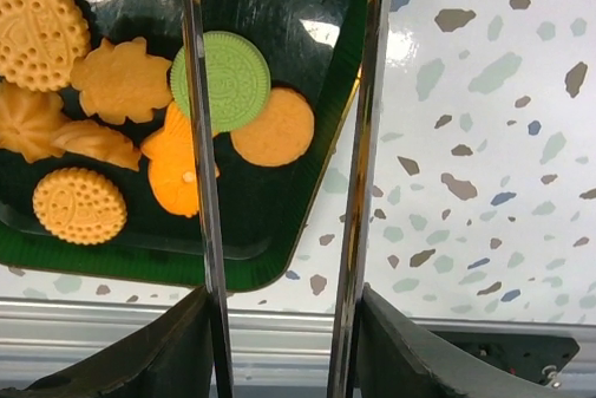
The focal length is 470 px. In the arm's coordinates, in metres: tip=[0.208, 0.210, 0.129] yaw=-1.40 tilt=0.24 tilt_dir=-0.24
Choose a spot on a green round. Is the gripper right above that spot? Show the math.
Green round: pixel (238, 79)
Spot straight below the gripper: (265, 142)
Error right in the picture ≈ -0.011 m
Error up in the picture ≈ 0.035 m
Picture right, in the arm's axes = (cos(yaw), sin(yaw)) = (cos(-1.40), sin(-1.40)) = (0.170, -0.985)
Picture up, in the arm's axes = (-sin(yaw), cos(yaw)) = (0.985, 0.170)
Move = error right × picture right + error up × picture up = -0.011 × (0.170, -0.985) + 0.035 × (0.985, 0.170) = (0.033, 0.017) m
Goal = tip + move = (0.208, 0.210) + (0.033, 0.017) = (0.241, 0.227) m
Distance to move = √(0.033² + 0.017²) = 0.037 m
Lined up (within 0.02 m)? 0.037 ≥ 0.02, so no
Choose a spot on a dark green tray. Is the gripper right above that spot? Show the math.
Dark green tray: pixel (283, 2)
Spot straight below the gripper: (265, 142)
Error right in the picture ≈ 0.010 m
Error up in the picture ≈ 0.064 m
Picture right, in the arm's axes = (cos(yaw), sin(yaw)) = (cos(-1.40), sin(-1.40)) = (0.170, -0.985)
Picture up, in the arm's axes = (-sin(yaw), cos(yaw)) = (0.985, 0.170)
Move = error right × picture right + error up × picture up = 0.010 × (0.170, -0.985) + 0.064 × (0.985, 0.170) = (0.065, 0.001) m
Goal = tip + move = (0.208, 0.210) + (0.065, 0.001) = (0.273, 0.211) m
Distance to move = √(0.065² + 0.001²) = 0.065 m
Lined up (within 0.02 m)? 0.065 ≥ 0.02, so no
